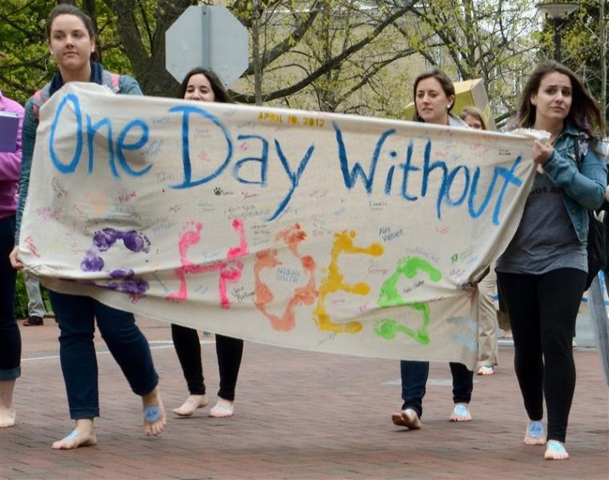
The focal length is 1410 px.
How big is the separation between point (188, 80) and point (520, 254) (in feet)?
7.43

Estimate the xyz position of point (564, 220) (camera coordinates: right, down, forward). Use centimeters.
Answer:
(121, -9, 657)

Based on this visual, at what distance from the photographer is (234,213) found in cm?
661

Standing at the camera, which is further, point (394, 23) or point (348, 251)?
point (394, 23)

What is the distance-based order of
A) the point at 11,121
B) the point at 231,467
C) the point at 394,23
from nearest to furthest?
the point at 231,467 → the point at 11,121 → the point at 394,23

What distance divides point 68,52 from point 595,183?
99.1 inches

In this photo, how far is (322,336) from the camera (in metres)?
6.62

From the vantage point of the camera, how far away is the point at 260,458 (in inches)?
252

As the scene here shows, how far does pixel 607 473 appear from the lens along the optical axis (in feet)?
19.8

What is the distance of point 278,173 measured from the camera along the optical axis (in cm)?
662

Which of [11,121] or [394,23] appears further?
[394,23]

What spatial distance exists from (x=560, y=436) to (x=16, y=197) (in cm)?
300

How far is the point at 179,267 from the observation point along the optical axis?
659 cm

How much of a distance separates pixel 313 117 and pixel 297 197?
1.25 ft

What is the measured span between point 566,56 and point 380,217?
86.2 ft

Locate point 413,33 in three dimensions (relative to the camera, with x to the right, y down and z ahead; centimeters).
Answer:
(223, -422, 2884)

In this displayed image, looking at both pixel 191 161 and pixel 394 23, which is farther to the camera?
pixel 394 23

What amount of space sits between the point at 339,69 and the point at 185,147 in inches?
901

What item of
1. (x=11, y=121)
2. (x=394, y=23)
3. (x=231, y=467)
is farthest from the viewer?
(x=394, y=23)

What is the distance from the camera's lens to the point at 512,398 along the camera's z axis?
920cm

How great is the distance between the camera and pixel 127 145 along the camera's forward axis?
6578 millimetres

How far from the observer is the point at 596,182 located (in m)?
6.44

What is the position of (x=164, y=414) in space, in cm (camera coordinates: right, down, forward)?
(-69, 86, 693)
